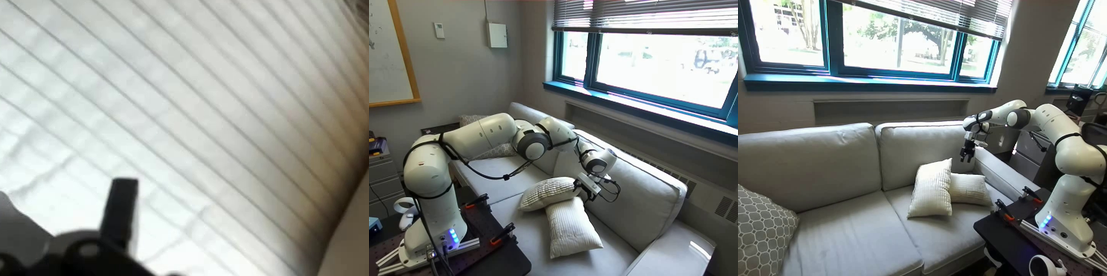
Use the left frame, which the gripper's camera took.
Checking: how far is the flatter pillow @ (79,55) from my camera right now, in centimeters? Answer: 28.0 centimeters
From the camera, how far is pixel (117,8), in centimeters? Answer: 28.3 centimeters
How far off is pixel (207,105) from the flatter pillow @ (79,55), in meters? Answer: 0.075 meters
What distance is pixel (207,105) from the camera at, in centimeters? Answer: 30.2 centimeters
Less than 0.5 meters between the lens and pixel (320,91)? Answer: yes
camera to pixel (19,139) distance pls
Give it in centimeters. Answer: 27.9 centimeters
